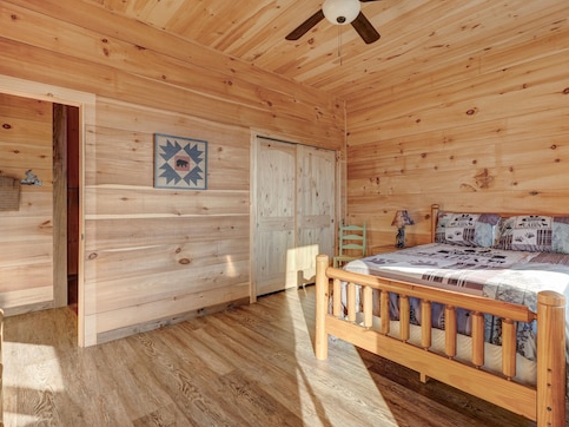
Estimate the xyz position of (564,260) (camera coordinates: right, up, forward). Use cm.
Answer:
(208, -34, 221)

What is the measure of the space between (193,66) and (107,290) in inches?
83.5

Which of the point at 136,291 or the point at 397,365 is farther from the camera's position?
the point at 136,291

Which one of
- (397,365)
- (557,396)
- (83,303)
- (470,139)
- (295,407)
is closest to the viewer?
(557,396)

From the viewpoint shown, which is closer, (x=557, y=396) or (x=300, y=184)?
(x=557, y=396)

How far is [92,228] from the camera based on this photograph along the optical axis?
2683 mm

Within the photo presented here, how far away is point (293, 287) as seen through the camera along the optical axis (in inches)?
161

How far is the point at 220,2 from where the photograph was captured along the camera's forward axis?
8.29ft

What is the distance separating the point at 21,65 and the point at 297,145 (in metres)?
2.58

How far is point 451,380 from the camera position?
160cm

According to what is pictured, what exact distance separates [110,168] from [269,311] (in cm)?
192

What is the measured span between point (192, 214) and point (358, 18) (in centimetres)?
217

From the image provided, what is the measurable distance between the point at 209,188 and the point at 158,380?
67.3 inches

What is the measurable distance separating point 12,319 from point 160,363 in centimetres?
192

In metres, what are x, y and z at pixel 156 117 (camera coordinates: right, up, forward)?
(-1.11, 0.85, 2.93)

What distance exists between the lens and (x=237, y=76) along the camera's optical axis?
11.3 feet

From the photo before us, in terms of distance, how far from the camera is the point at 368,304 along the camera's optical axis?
6.53 ft

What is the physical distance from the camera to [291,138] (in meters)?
3.92

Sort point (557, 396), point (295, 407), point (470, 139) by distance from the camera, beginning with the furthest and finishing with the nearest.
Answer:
1. point (470, 139)
2. point (295, 407)
3. point (557, 396)

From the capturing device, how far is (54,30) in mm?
2504

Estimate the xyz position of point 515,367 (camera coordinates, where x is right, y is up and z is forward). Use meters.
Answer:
(1.05, -0.69, 1.39)

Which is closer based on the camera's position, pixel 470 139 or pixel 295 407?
pixel 295 407

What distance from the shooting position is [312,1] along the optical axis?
2.43m
